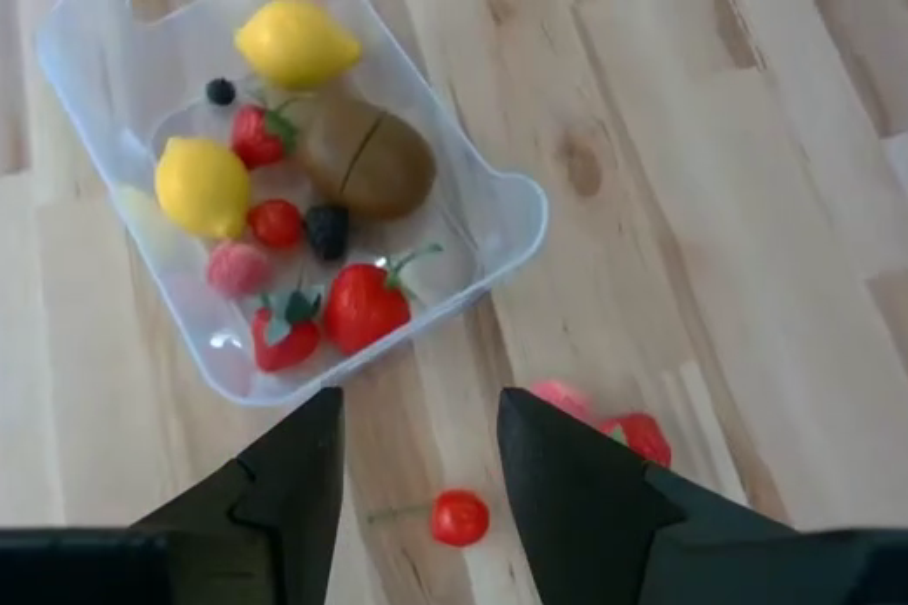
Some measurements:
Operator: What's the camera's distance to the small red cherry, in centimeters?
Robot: 23.7
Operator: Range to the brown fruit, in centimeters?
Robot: 24.5
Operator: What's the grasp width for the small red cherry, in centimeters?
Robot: 2.4
